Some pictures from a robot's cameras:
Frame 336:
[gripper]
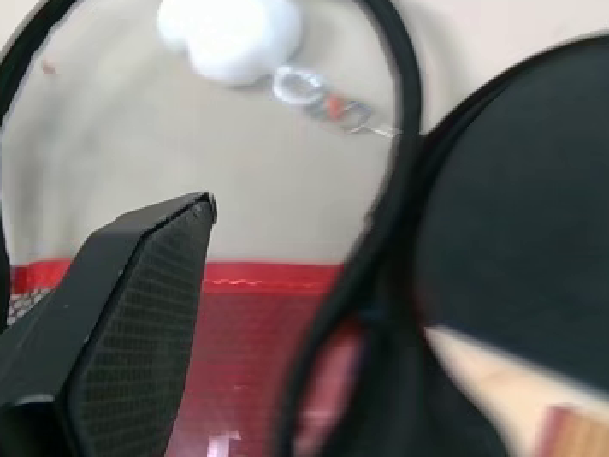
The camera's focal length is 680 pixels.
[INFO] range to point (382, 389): 207mm
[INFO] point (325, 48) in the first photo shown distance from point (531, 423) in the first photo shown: 185mm
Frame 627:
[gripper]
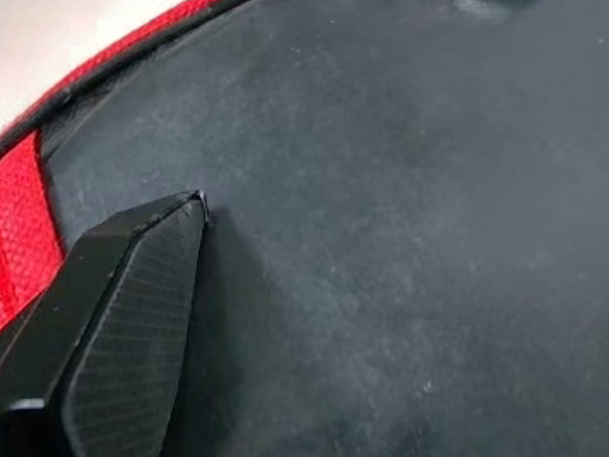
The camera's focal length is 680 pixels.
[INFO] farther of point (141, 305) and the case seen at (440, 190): the case seen at (440, 190)
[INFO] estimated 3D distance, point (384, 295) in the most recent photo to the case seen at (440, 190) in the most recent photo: 19mm
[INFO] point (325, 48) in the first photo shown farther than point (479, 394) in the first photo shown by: 102mm
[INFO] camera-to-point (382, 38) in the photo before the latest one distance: 292mm
